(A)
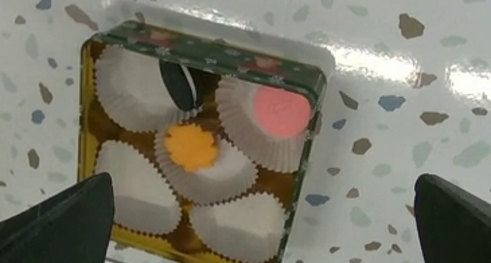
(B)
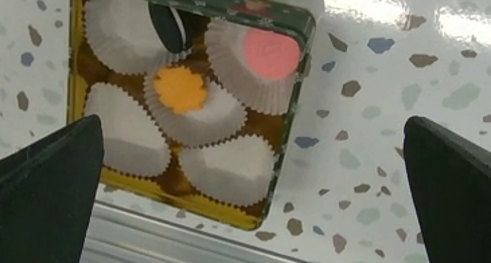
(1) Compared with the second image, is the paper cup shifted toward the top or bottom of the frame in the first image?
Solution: bottom
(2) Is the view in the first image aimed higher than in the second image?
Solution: yes
